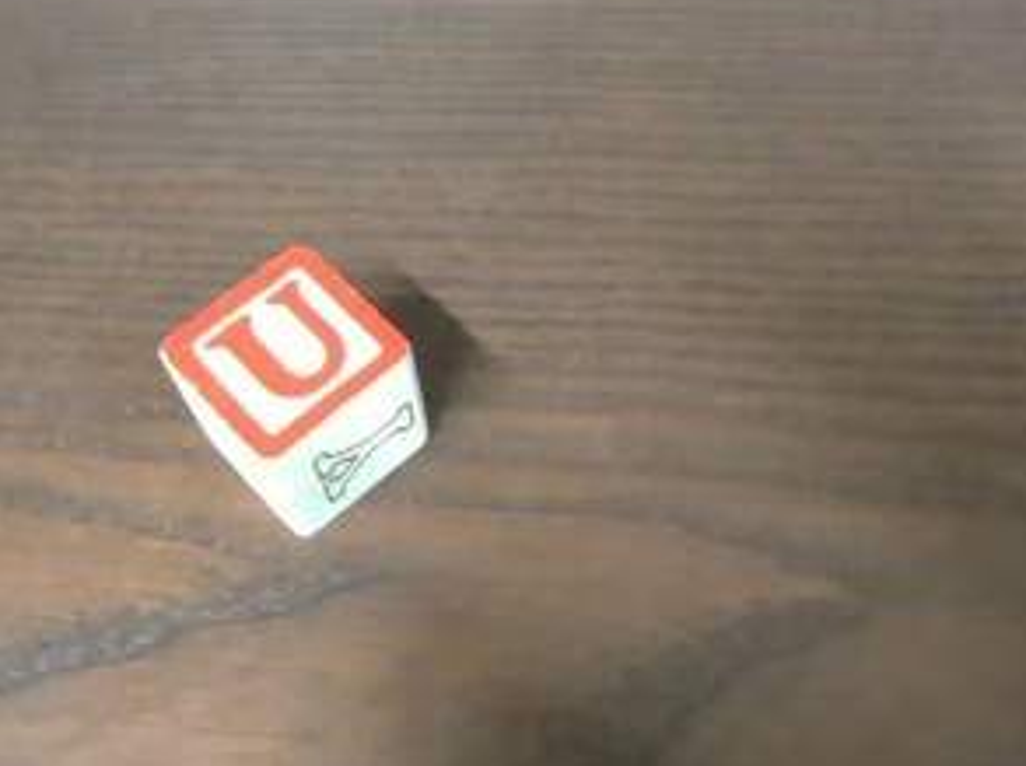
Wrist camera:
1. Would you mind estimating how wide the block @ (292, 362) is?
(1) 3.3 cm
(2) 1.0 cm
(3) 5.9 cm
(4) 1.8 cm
1
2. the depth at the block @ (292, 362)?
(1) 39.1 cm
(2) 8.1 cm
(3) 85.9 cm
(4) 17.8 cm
4
